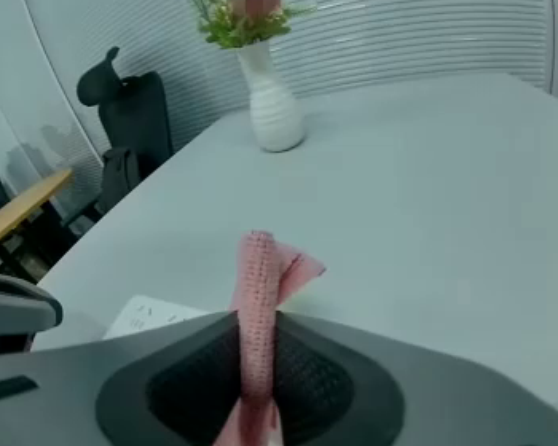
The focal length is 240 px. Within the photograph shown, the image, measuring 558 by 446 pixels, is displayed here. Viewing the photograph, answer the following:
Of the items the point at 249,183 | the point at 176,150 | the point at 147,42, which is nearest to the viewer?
the point at 249,183

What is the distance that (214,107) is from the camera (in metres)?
0.90

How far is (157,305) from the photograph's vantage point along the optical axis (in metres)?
0.21

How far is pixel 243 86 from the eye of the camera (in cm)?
82.5

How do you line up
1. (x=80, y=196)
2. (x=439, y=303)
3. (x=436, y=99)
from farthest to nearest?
1. (x=80, y=196)
2. (x=436, y=99)
3. (x=439, y=303)

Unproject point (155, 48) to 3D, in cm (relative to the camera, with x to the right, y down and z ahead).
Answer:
(-50.5, -71.5, 76.1)

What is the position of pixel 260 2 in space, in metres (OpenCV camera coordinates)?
(-0.022, -0.335, 0.277)

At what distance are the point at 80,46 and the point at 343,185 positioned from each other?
141.7 cm

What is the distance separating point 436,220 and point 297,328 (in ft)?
0.71

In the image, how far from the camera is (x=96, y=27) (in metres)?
0.71

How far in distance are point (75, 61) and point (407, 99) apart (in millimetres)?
1511

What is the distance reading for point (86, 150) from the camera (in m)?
1.23

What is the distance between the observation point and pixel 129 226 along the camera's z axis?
0.39 meters

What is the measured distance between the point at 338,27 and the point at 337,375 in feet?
2.91

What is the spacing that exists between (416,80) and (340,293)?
2.455 feet

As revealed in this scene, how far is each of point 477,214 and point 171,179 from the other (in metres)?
0.55

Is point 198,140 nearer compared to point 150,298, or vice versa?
point 150,298

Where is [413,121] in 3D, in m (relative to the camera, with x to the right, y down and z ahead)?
(0.266, -0.190, 0.412)

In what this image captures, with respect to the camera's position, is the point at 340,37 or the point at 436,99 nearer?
the point at 436,99

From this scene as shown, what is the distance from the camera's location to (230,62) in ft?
2.52

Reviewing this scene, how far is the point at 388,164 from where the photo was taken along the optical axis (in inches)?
12.96

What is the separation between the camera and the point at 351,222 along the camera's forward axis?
0.27 meters

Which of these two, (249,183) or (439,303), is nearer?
(439,303)
